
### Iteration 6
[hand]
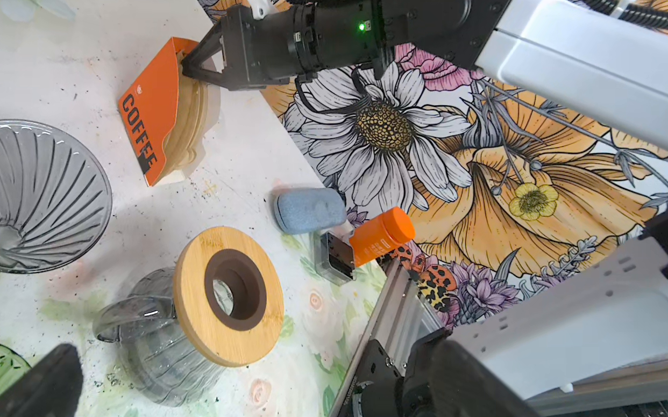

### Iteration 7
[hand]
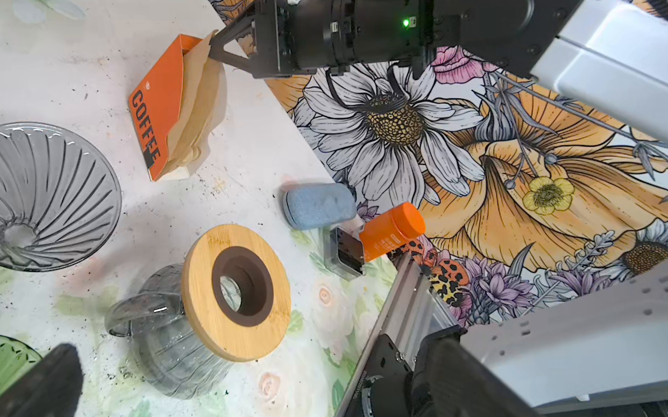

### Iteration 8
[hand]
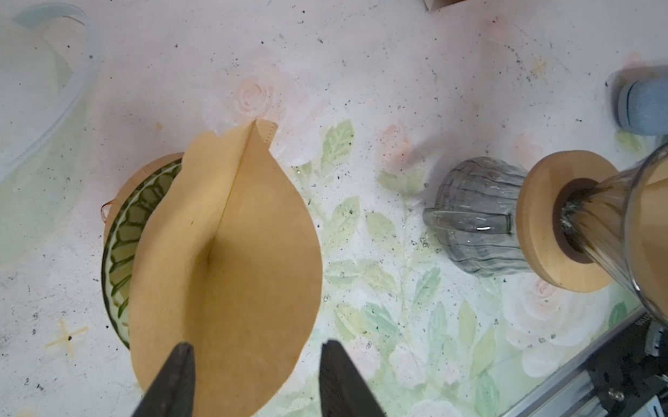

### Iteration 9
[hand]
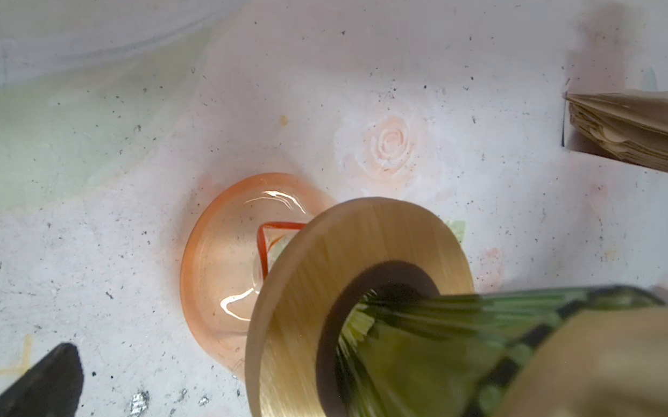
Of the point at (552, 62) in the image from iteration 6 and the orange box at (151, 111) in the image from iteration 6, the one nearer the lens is the point at (552, 62) in the image from iteration 6.
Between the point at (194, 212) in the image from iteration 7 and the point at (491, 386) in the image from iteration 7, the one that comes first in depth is the point at (491, 386) in the image from iteration 7.
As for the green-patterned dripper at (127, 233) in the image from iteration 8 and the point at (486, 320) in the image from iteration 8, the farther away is the point at (486, 320) in the image from iteration 8.
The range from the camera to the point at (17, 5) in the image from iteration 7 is 335 millimetres.
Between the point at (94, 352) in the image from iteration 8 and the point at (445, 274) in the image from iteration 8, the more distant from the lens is the point at (445, 274) in the image from iteration 8.
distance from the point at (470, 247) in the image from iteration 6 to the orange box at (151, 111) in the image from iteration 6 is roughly 578 millimetres
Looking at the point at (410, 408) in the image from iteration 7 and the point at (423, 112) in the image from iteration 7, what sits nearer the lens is the point at (410, 408) in the image from iteration 7.
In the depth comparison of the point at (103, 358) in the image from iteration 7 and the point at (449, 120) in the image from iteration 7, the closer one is the point at (103, 358) in the image from iteration 7.
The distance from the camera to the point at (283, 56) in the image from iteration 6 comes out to 308 millimetres.
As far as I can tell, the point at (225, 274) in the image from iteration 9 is 206 millimetres from the camera.
